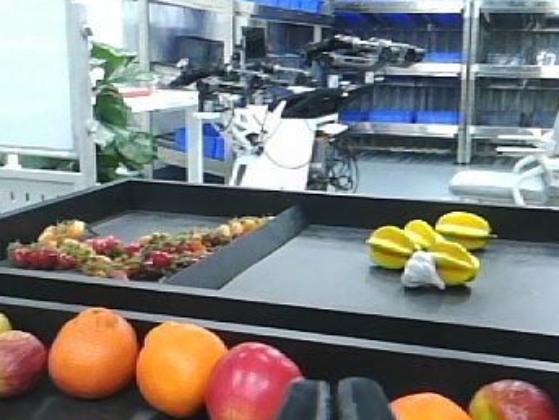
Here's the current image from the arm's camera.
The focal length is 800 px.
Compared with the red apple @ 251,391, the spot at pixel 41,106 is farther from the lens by 1.02 m.
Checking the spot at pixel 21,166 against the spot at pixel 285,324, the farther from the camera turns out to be the spot at pixel 21,166.
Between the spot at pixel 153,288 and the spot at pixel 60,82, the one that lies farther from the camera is the spot at pixel 60,82.
